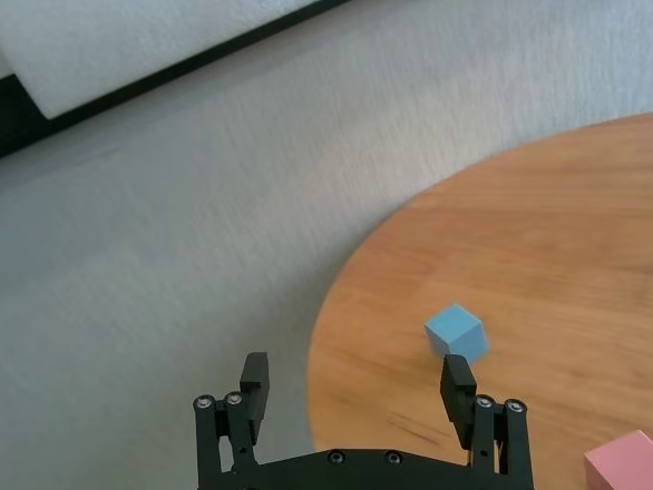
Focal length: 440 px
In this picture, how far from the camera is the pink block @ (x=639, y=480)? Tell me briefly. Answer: From where the picture was taken, the pink block @ (x=639, y=480) is about 190 mm away.
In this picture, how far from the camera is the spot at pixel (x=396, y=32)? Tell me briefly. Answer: From where the picture was taken, the spot at pixel (x=396, y=32) is about 486 mm away.
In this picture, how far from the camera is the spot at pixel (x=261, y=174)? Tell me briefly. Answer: From where the picture was taken, the spot at pixel (x=261, y=174) is about 493 mm away.
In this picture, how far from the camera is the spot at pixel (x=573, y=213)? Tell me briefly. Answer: From where the picture was taken, the spot at pixel (x=573, y=213) is about 416 mm away.
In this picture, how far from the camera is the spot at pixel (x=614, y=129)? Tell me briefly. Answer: From where the picture was taken, the spot at pixel (x=614, y=129) is about 516 mm away.
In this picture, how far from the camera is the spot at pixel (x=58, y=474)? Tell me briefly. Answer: From where the picture was taken, the spot at pixel (x=58, y=474) is about 535 mm away.
